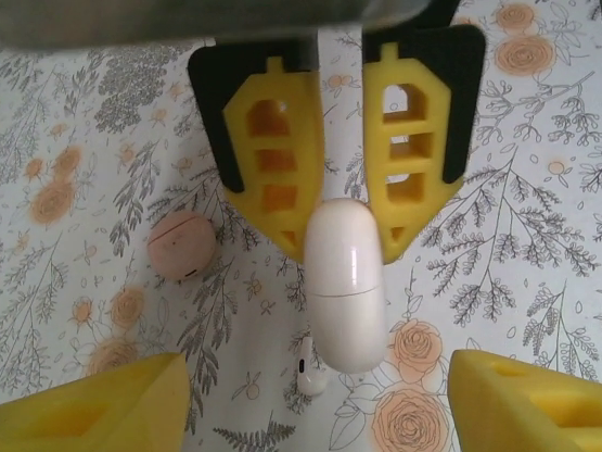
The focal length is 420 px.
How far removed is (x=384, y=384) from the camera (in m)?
0.23

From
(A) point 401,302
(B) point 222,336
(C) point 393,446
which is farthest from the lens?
(B) point 222,336

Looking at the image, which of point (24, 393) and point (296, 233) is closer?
point (296, 233)

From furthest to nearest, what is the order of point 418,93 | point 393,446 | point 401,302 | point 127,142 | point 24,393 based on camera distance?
point 127,142 → point 24,393 → point 401,302 → point 393,446 → point 418,93

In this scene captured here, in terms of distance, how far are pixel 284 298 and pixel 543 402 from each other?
207mm

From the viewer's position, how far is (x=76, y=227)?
35.2cm

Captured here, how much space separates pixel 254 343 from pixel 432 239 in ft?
0.42

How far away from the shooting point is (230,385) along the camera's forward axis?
0.26 meters

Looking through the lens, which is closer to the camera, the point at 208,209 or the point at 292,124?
the point at 292,124

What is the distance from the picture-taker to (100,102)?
41.7 centimetres

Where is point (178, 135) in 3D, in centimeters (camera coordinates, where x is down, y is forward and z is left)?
(-7.8, 36.4, 10.5)

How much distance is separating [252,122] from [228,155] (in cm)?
1.1

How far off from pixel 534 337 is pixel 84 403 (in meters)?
0.22

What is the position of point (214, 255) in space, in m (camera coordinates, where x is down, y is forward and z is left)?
(0.021, 0.300, 0.061)

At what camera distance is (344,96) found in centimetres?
32.8

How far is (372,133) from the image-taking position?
10.1cm

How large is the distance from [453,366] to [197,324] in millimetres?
218

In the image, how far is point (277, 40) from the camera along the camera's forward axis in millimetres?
91

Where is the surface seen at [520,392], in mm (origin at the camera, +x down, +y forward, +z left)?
(28, 70, -37)

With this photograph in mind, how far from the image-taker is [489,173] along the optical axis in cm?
26.5

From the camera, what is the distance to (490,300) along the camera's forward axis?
0.765 feet

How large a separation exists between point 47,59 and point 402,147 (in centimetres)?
51.9

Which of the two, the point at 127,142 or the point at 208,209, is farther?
the point at 127,142
